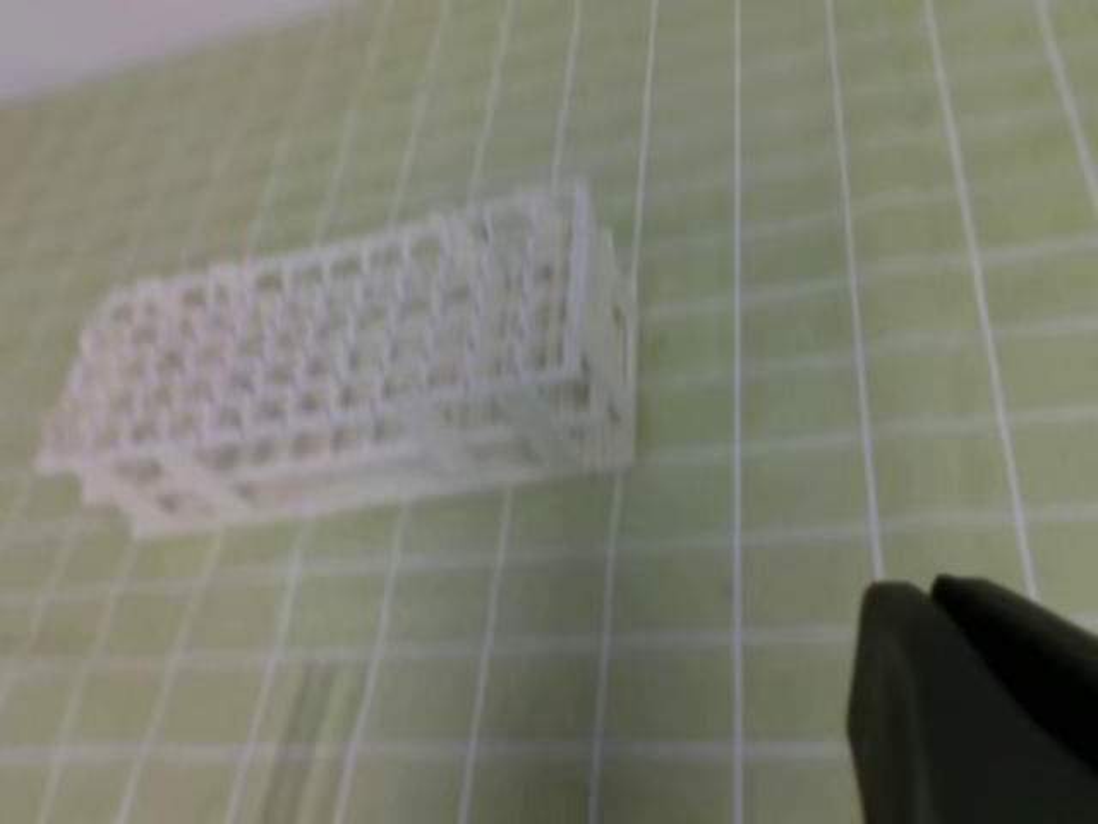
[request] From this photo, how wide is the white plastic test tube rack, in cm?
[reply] 11.6
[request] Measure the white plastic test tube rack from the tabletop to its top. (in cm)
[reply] 6.7
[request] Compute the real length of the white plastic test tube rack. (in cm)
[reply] 25.6
